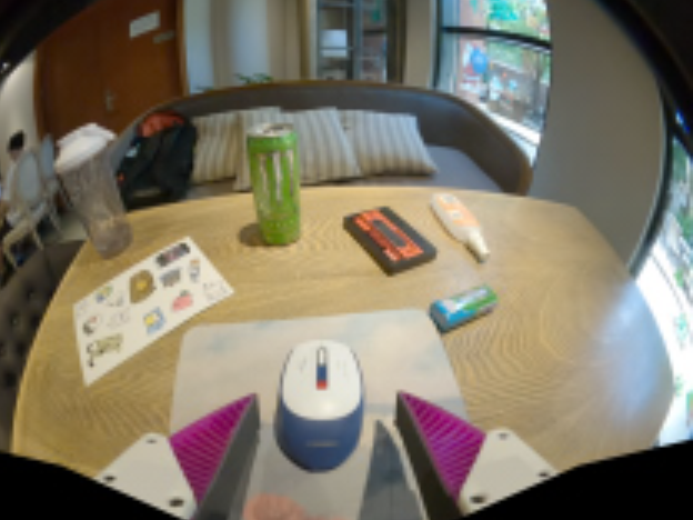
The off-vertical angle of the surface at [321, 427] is 58°.
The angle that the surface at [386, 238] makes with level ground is 2°.
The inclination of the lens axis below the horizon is 40°.
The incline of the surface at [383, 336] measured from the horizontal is 2°.
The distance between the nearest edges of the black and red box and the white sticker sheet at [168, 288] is 170 millimeters.
